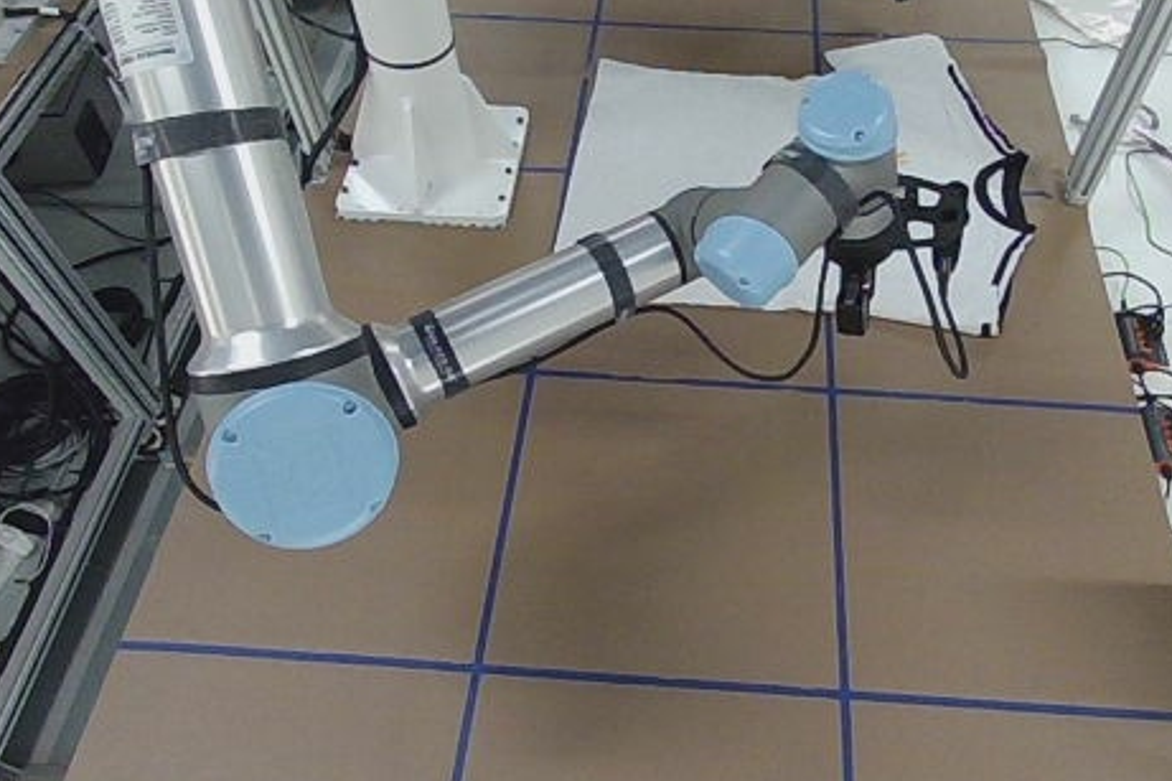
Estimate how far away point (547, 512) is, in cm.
113.5
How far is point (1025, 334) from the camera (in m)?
1.296
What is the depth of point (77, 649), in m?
1.898
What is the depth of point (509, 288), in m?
0.804
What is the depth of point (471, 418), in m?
1.216
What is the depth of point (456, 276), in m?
1.350
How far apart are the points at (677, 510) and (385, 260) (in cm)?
59.2
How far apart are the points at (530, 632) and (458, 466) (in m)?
0.240
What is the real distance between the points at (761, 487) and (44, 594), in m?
1.529
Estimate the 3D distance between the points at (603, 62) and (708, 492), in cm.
87.1
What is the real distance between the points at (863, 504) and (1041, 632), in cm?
24.1
